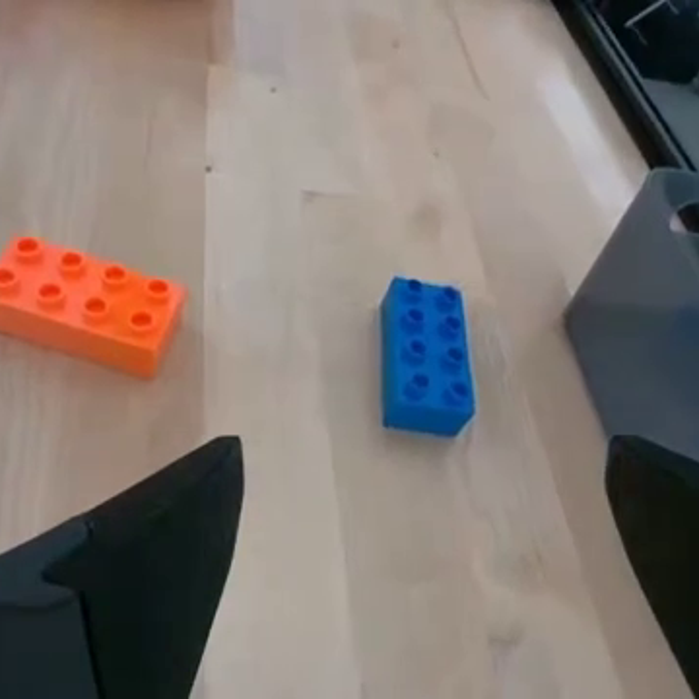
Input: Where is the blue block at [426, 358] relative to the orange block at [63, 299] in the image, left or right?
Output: right
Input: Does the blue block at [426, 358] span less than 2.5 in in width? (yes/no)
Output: yes
